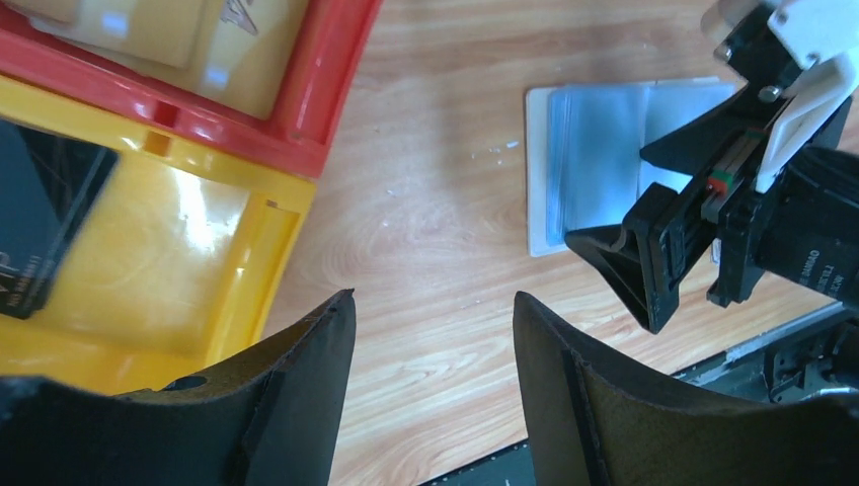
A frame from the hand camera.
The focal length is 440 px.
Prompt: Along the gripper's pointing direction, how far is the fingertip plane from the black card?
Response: 2.4 inches.

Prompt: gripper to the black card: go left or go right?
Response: Left.

